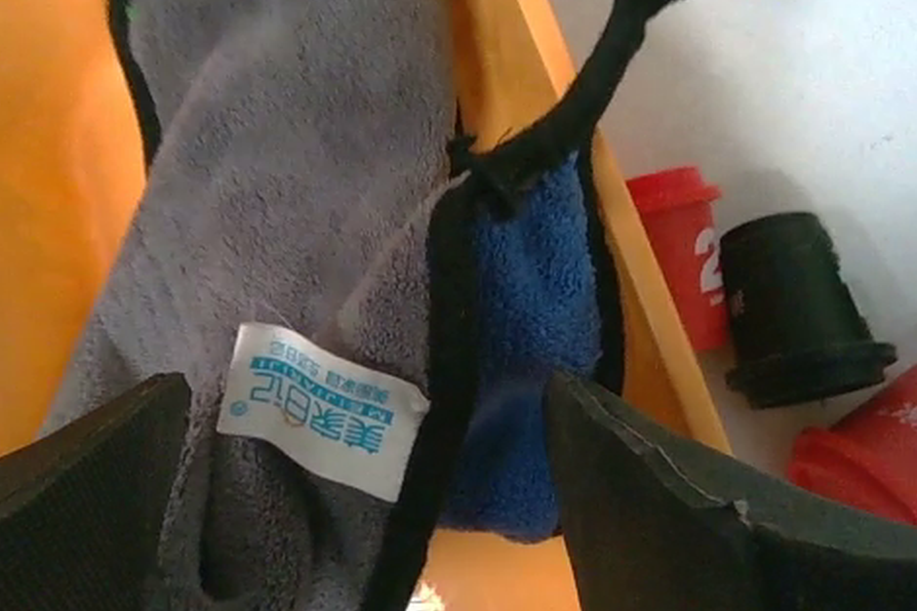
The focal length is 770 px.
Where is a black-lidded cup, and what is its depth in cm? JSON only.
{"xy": [802, 338], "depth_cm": 17.1}
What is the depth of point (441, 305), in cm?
14.0
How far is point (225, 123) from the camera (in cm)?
21.0
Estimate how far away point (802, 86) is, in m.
0.206
